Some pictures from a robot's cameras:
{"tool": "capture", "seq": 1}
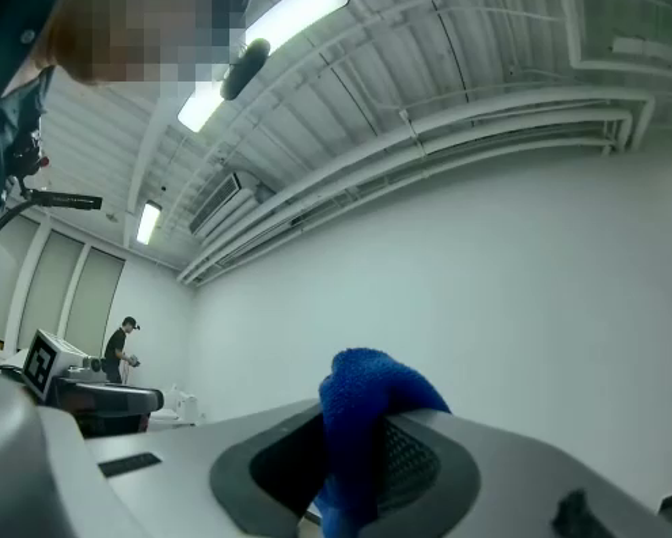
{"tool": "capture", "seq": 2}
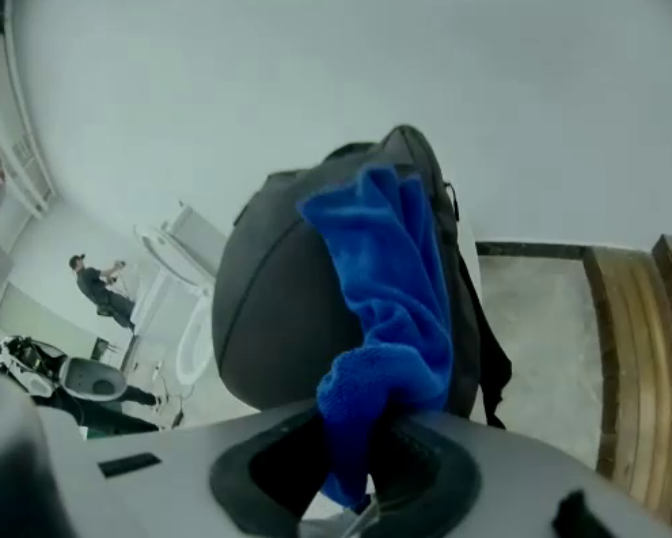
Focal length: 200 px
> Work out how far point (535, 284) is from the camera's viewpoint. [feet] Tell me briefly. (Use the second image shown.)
About 2.0 ft from the camera.
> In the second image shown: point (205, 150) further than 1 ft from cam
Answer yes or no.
yes
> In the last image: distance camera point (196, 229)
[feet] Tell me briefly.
2.1 ft, roughly.
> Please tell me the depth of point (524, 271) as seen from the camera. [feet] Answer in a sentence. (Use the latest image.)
That's 2.1 ft.
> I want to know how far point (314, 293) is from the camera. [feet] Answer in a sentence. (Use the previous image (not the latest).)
Its depth is about 5.7 ft.
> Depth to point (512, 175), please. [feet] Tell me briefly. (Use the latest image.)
Close to 1.7 ft.
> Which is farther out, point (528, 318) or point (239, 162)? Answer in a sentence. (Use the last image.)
The more distant is point (239, 162).
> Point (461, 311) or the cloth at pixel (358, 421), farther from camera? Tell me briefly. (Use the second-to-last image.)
point (461, 311)
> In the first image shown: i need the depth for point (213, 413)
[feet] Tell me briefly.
Approximately 6.7 ft.
